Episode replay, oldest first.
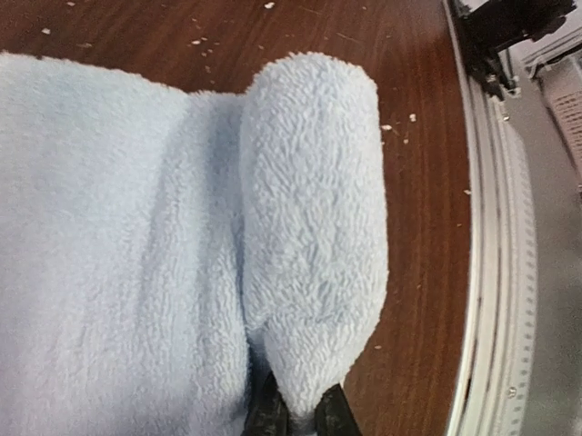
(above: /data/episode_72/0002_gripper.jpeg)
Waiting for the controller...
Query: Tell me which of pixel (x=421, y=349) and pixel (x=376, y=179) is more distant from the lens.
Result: Pixel (x=421, y=349) is farther.
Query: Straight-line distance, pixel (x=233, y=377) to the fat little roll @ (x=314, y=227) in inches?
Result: Roughly 1.9in in a straight line.
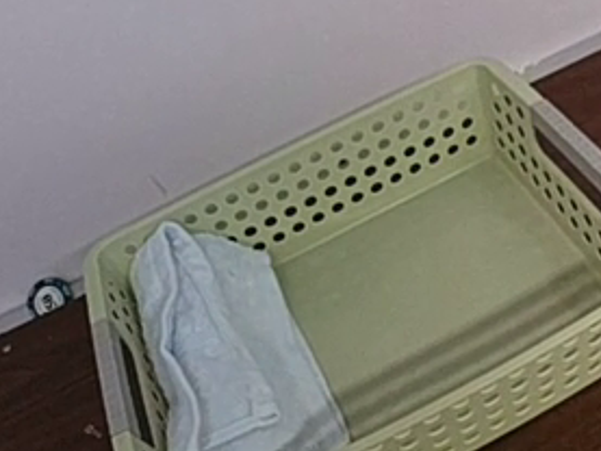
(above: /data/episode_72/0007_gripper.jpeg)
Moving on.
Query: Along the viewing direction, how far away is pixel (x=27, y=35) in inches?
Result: I'd say 17.6in.
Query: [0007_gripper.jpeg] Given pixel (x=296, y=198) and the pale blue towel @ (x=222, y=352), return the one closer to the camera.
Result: The nearer one is the pale blue towel @ (x=222, y=352).
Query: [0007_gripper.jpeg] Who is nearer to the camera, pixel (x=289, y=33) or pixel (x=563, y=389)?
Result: Closer: pixel (x=563, y=389)
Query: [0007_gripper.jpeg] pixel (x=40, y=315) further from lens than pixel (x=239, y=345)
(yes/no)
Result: yes
